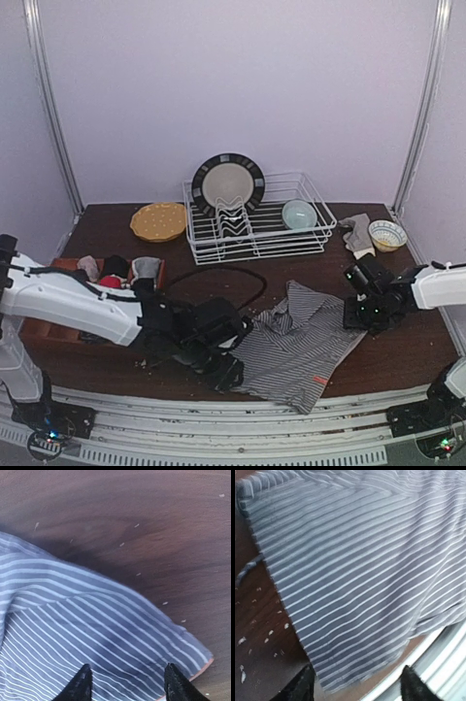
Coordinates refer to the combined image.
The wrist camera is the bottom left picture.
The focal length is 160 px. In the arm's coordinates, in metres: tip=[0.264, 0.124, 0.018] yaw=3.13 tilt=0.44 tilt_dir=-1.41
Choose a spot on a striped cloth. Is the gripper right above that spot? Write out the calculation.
Striped cloth: at (66, 633)
Where the gripper would land: (129, 666)
Offset right in the image ≈ -0.043 m
Offset up in the image ≈ 0.022 m
Image right, in the arm's axes = (cos(yaw), sin(yaw)) = (cos(3.13), sin(3.13)) = (-1.000, 0.012)
Image up, in the arm's axes = (-sin(yaw), cos(yaw)) = (-0.012, -1.000)
Move = offset right × image right + offset up × image up = -0.043 × (-1.000, 0.012) + 0.022 × (-0.012, -1.000) = (0.043, -0.023) m
Goal = tip + move = (0.264, 0.124) + (0.043, -0.023) = (0.307, 0.101) m
Distance to move = √(0.043² + (-0.023)²) = 0.049 m
Lined up (within 0.02 m)? 0.049 ≥ 0.02, so no
